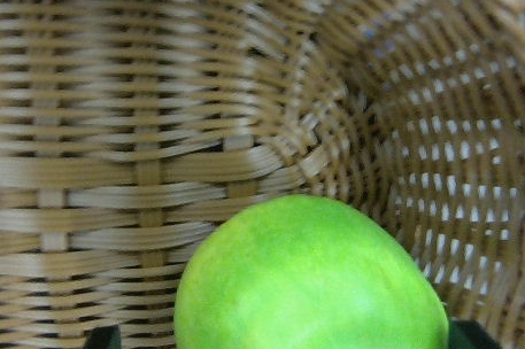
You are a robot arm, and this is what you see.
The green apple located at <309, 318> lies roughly 23 mm from the fingertips.
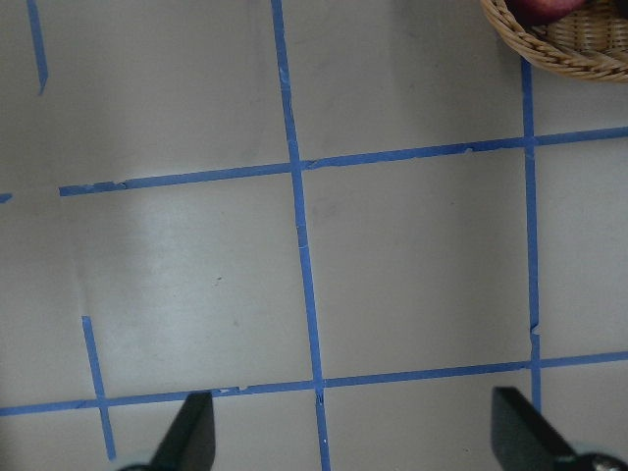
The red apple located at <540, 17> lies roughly 380 mm from the fingertips.
